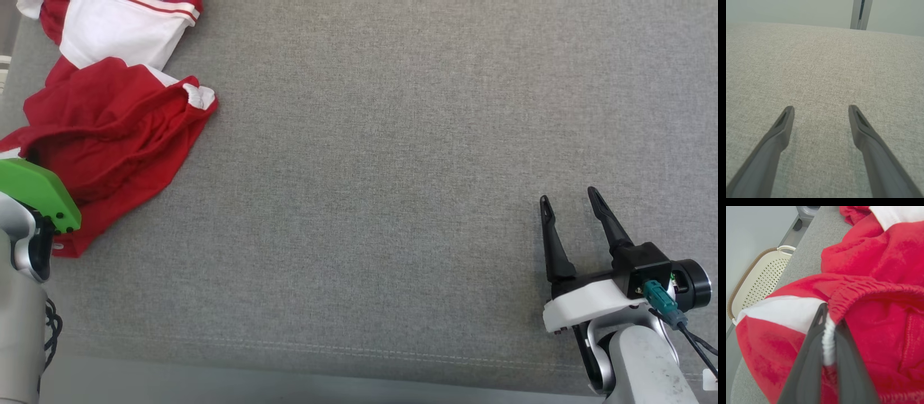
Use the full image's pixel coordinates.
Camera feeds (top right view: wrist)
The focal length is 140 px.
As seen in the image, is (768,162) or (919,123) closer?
(768,162)

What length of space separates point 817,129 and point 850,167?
3.9 cm

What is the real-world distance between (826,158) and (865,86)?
0.301 ft

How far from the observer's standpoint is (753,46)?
223 millimetres

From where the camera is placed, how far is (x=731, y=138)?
0.366 ft

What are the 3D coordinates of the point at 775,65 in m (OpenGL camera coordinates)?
(-0.068, 0.045, -0.182)

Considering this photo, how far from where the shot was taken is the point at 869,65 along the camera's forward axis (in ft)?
0.620

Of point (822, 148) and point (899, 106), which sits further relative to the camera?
point (899, 106)

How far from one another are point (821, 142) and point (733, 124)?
8.4 centimetres

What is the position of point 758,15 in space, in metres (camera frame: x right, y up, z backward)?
(-0.363, 0.455, -0.703)

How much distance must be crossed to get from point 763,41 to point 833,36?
133 millimetres

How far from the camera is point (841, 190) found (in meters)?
0.092

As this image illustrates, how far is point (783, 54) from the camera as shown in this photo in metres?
0.204

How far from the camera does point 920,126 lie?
0.412ft

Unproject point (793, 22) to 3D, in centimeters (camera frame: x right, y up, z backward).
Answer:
(-16.3, 39.9, -69.5)

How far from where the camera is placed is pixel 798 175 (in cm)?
9.7

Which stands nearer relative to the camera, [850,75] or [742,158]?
[742,158]

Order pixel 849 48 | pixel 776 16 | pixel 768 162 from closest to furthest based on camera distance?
pixel 768 162
pixel 849 48
pixel 776 16

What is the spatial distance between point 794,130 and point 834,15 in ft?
2.220

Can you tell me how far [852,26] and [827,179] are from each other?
27.88 inches

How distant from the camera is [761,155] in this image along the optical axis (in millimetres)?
64

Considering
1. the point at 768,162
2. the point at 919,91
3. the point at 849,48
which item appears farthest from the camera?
the point at 849,48

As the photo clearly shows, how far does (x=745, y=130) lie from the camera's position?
116 millimetres
